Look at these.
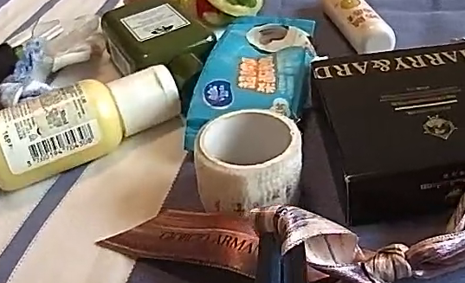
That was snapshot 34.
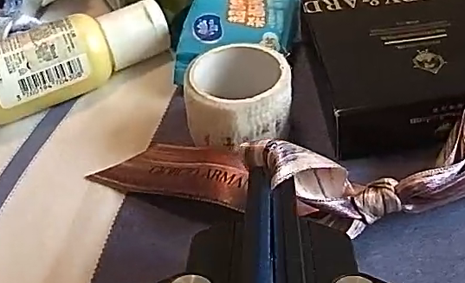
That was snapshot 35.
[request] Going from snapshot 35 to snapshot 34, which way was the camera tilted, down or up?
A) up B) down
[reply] A
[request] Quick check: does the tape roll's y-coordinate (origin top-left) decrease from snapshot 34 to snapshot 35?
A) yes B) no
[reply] A
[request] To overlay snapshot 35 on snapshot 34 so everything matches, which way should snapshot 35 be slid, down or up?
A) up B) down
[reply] B
